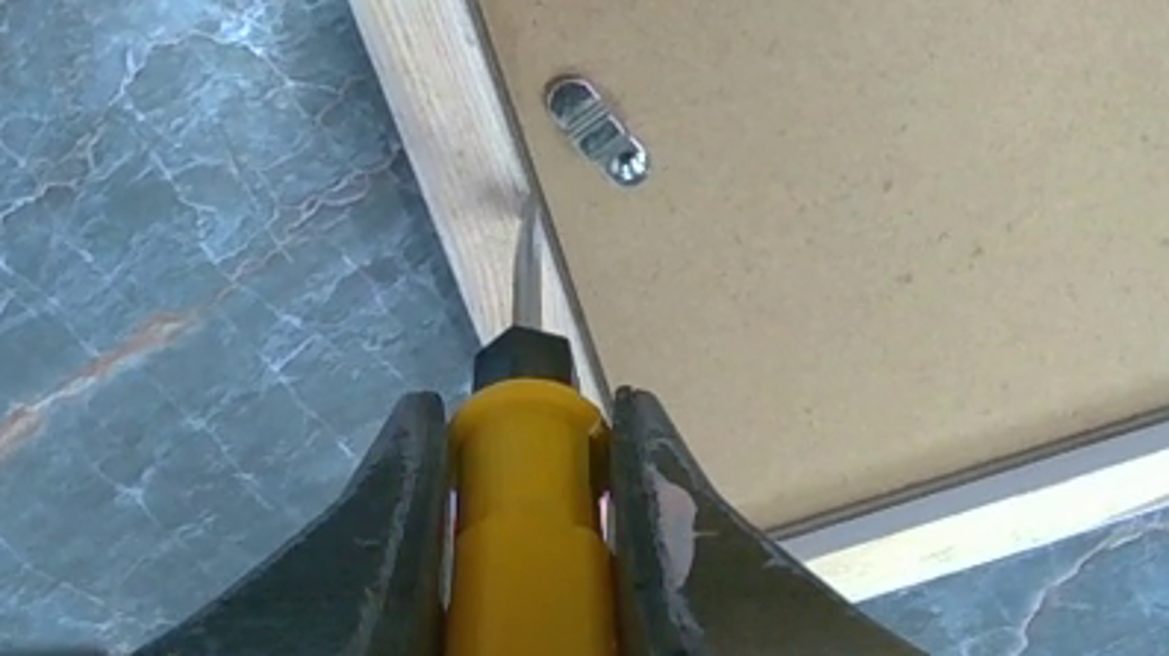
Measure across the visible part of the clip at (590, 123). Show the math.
Real size ~ 2.3 cm
Endpoints: (552, 79), (640, 182)
Apparent size = sqrt((640 - 552)**2 + (182 - 79)**2) = 135 px
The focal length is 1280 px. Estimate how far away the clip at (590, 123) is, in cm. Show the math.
Distance = focal length * real size / apparent size = 1280 * 2.3 / 135 = 21.8 cm
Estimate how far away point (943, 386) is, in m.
0.239
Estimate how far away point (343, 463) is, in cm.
24.4
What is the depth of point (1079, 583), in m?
0.286
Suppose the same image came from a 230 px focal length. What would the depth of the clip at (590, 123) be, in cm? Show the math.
Distance = focal length * real size / apparent size = 230 * 2.3 / 135 = 3.9 cm
